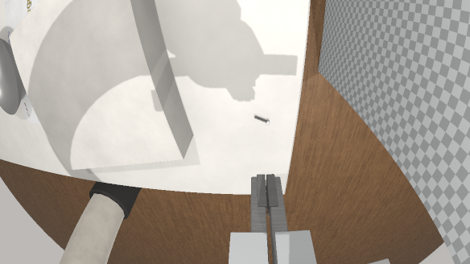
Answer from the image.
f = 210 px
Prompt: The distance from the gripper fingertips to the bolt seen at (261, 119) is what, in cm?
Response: roughly 8.8 cm

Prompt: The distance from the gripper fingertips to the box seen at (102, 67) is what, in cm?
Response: roughly 17.4 cm

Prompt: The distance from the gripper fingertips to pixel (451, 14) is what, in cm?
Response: roughly 38.8 cm

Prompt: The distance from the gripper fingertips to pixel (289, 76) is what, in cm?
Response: roughly 10.9 cm

